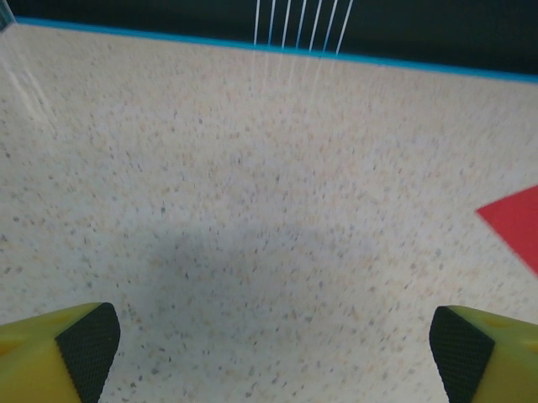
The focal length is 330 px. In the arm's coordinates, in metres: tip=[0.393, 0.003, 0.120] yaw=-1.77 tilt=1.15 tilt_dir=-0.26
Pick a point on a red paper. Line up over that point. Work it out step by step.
Red paper: at (513, 216)
Spot straight below the gripper: (247, 388)
Gap right in the picture ≈ 0.223 m
Gap up in the picture ≈ 0.137 m
Picture right, in the arm's axes = (cos(yaw), sin(yaw)) = (cos(-1.77), sin(-1.77)) = (-0.198, -0.980)
Picture up, in the arm's axes = (-sin(yaw), cos(yaw)) = (0.980, -0.198)
Move = gap right × picture right + gap up × picture up = 0.223 × (-0.198, -0.980) + 0.137 × (0.980, -0.198) = (0.090, -0.246) m
Target = tip + move = (0.393, 0.003) + (0.090, -0.246) = (0.483, -0.243) m
Length of the move = √(0.090² + (-0.246)²) = 0.262 m
Lined up before the move (within 0.02 m)? 0.262 ≥ 0.02, so no
